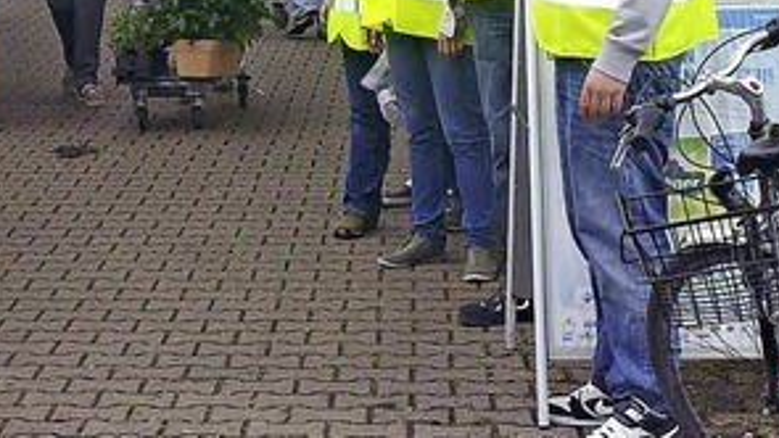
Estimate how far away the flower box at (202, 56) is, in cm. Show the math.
Opposite edges: (170, 57), (242, 57)
Physical size: about 36.9 cm
Size in the image = 242 - 170 = 72 px
Focal length: about 2160 px
Distance = focal length * physical size / size in the image = 2160 * 36.9 / 72 = 1107.0 cm
